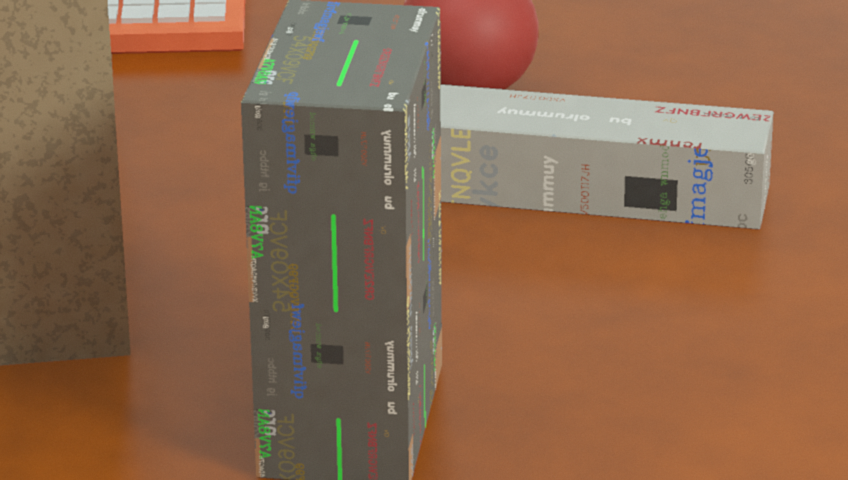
Say whether point 632,106 sits closer to the lens than point 328,213 does. No
Give me the depth of the box at 605,156. In feet, please. Number only. 4.3
Can you tell how far point 111,89 is from the camera (feet)? Number only. 3.8
